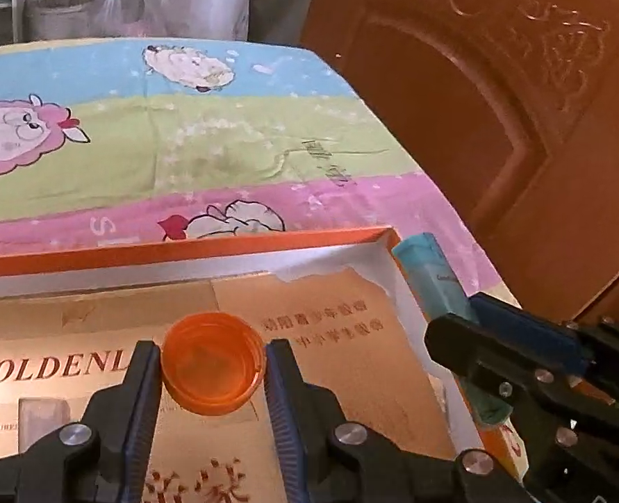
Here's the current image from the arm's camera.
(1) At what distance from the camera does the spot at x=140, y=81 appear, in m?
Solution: 0.345 metres.
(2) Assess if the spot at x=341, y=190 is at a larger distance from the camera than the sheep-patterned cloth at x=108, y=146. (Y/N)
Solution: Y.
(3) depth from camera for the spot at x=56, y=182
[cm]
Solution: 23.9 centimetres.
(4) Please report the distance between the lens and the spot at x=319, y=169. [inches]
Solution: 13.3 inches.
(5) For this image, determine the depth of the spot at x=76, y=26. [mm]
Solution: 1189 millimetres.
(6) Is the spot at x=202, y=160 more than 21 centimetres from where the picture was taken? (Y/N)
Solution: Y.
